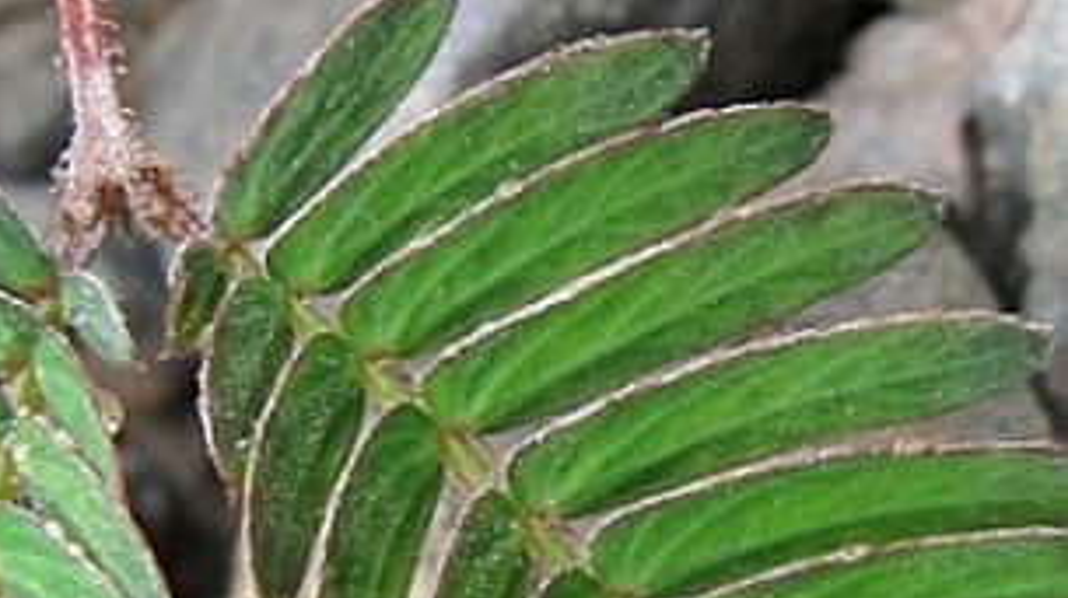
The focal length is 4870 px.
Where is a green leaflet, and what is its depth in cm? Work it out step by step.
Position in the image: (768, 403)
Opposite edges: (509, 473), (1034, 333)
Size in pixels = √((1034 - 509)² + (473 - 333)²) = 543 px
True size ≈ 1.0 cm
Depth = focal length × true size / size in pixels = 4870 × 1.0 / 543 = 9.0 cm
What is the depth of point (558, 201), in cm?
9.3
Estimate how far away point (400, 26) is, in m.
0.094
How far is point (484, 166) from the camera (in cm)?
9.4
